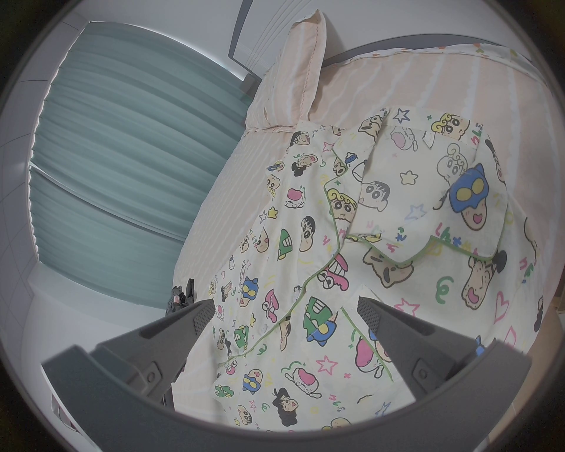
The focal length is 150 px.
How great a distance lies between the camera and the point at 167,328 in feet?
0.151

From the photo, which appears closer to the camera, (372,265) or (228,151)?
(372,265)

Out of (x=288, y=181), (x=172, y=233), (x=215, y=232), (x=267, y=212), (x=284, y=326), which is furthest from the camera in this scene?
(x=172, y=233)

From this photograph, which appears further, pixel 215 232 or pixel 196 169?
pixel 196 169

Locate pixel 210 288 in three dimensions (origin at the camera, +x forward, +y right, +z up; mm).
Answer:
(426, -223, -191)

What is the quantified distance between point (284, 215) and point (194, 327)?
22.5 centimetres

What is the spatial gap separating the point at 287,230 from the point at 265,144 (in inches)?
16.97

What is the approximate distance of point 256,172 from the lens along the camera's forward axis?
488 mm

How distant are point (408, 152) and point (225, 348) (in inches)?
19.29

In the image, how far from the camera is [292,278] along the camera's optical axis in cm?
21.2

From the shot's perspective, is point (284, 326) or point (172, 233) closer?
point (284, 326)

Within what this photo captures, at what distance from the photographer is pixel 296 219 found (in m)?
0.247

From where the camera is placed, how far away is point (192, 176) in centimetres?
133.1

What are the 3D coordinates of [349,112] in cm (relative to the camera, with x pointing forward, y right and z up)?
(26.2, 14.3, 24.2)

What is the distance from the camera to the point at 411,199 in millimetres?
136

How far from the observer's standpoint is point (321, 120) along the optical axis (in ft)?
1.072

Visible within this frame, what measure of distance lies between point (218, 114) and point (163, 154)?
635mm

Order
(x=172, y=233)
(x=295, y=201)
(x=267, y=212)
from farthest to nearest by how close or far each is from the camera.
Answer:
(x=172, y=233) → (x=267, y=212) → (x=295, y=201)

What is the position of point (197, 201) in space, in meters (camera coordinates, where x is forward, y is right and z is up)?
(1.469, -0.891, 0.265)

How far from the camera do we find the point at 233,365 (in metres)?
0.227

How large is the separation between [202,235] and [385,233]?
85.4 centimetres

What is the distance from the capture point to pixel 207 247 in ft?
2.106

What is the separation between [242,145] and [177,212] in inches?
42.66
